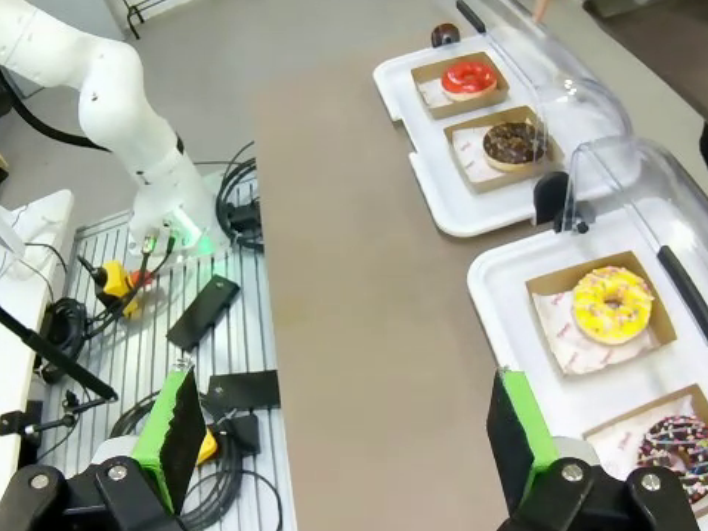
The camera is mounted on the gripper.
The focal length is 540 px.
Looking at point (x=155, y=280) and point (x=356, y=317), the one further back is point (x=155, y=280).
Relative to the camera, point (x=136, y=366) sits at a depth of 890 mm.
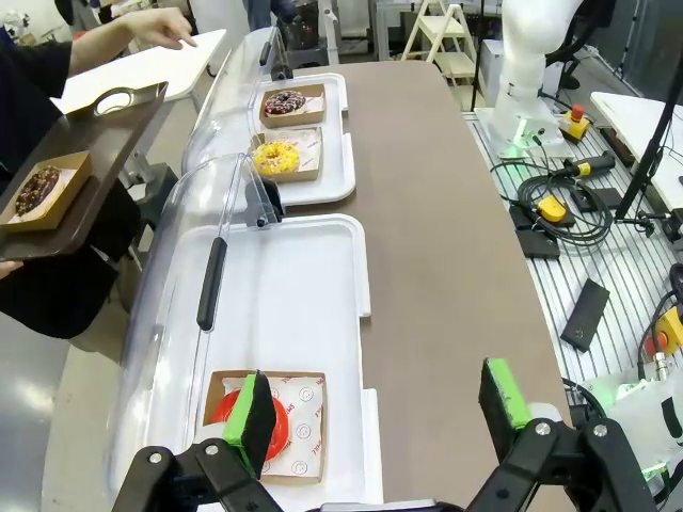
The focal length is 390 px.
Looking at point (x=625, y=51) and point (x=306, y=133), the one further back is point (x=625, y=51).
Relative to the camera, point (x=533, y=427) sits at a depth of 89 mm.
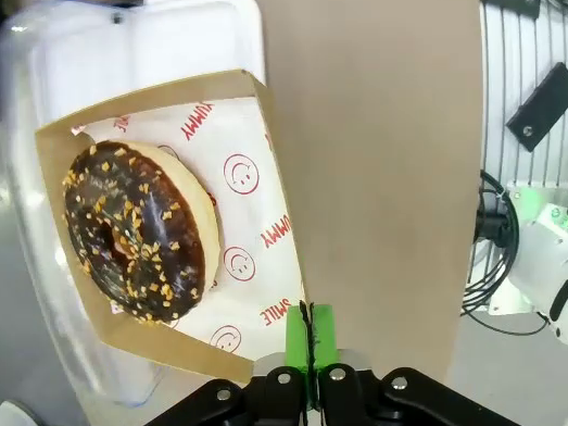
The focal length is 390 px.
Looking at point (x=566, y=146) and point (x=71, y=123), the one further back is point (x=566, y=146).
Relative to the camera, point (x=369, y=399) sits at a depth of 100 mm.
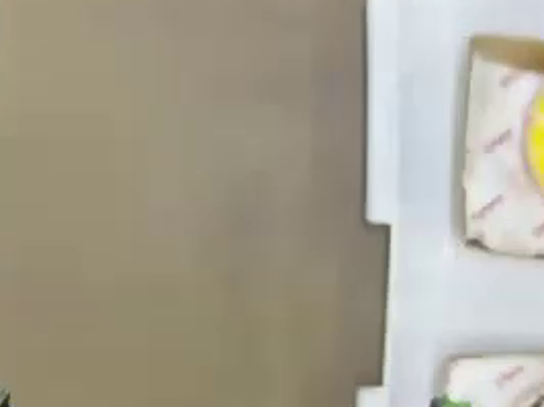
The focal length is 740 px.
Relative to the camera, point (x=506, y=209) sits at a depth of 450 mm.
